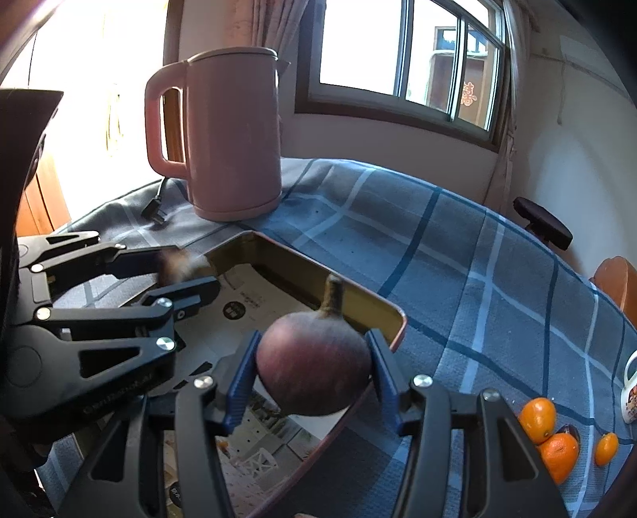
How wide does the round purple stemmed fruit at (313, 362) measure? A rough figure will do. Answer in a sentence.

To grasp the round purple stemmed fruit at (313, 362), the gripper must open about 41mm.

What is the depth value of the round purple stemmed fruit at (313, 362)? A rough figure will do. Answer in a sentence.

The distance from the camera to the round purple stemmed fruit at (313, 362) is 78mm.

